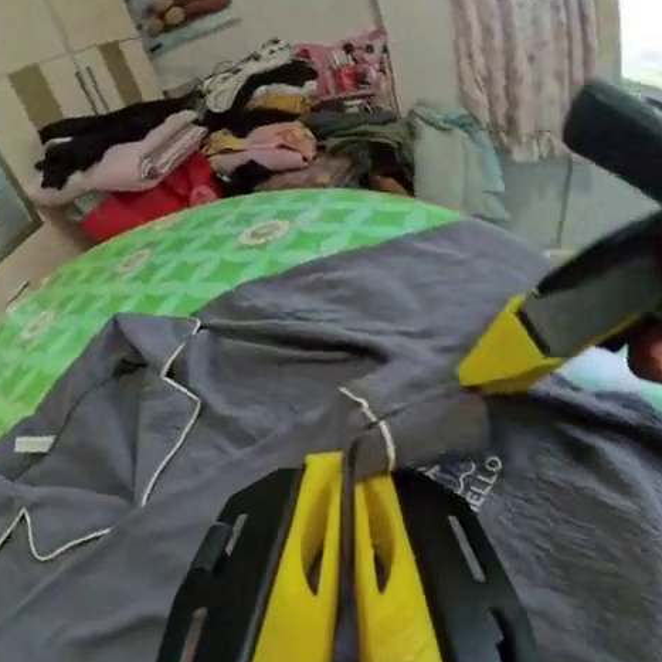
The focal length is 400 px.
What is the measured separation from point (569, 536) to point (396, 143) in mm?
1498

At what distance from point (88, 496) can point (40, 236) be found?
3.954 ft

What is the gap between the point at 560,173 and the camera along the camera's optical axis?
66.74 inches

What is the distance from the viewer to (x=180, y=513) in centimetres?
22.5

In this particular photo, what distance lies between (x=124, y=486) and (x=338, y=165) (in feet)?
4.72

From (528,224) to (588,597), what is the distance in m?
2.09

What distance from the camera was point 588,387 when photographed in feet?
0.86

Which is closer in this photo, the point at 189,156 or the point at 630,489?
the point at 630,489

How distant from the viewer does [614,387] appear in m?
0.26

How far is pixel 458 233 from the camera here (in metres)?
0.48

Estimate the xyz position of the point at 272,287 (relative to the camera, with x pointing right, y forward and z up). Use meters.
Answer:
(-0.059, 0.419, 0.047)

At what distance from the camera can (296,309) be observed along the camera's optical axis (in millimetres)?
379

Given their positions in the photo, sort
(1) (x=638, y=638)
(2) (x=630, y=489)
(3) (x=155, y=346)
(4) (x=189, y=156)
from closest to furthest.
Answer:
(1) (x=638, y=638) → (2) (x=630, y=489) → (3) (x=155, y=346) → (4) (x=189, y=156)

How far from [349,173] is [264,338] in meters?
1.34

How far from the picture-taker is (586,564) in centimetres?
16.4

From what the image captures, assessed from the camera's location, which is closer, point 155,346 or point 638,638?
point 638,638

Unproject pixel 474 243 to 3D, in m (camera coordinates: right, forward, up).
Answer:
(0.163, 0.457, 0.108)

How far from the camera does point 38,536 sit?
0.23 m

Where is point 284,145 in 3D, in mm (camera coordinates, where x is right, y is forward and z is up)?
(-166, 1458, 702)

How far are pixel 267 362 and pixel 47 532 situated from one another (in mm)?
227

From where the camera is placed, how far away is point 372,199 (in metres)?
0.61

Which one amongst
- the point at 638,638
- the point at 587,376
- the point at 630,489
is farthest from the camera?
the point at 587,376

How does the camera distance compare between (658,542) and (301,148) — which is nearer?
(658,542)
